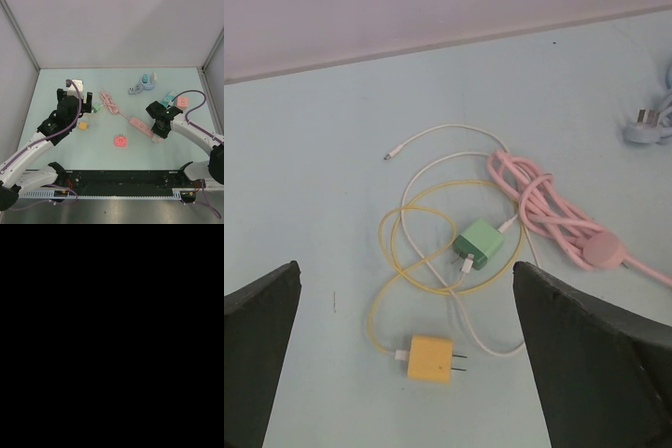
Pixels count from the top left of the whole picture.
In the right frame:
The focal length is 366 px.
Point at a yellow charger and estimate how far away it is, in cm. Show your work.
Pixel: (431, 357)
Opposite edges: (428, 380), (433, 337)
Apparent size = sqrt((433 - 428)^2 + (380 - 337)^2) = 43 px
Real size: about 4.0 cm
Distance from the camera = focal length * real size / apparent size = 366 * 4.0 / 43 = 34.0 cm
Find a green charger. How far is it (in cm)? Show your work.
Pixel: (480, 243)
Opposite edges: (464, 258), (492, 227)
Apparent size = sqrt((492 - 464)^2 + (258 - 227)^2) = 42 px
Real size: about 4.6 cm
Distance from the camera = focal length * real size / apparent size = 366 * 4.6 / 42 = 40.1 cm
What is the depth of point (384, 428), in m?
0.362
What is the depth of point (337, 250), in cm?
45.1
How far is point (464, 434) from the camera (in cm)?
35.0
